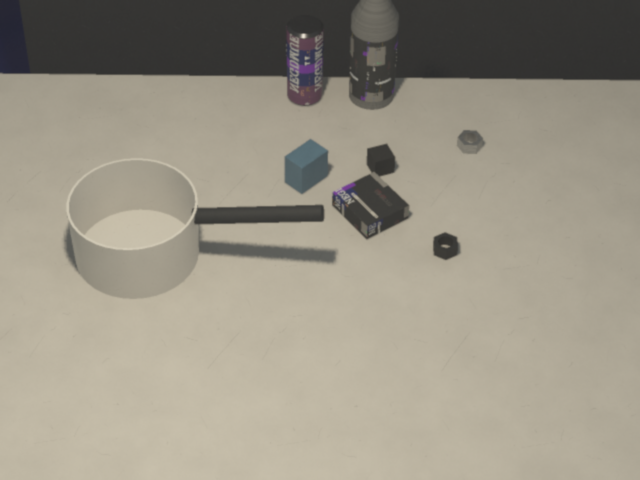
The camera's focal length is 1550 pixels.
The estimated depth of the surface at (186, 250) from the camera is 6.6 feet.
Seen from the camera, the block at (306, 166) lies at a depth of 7.0 feet.
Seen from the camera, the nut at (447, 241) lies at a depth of 6.9 feet.
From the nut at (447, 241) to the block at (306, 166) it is 0.7 feet.
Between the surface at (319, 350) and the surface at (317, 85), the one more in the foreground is the surface at (319, 350).
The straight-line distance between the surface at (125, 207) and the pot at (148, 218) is 0.1 feet.
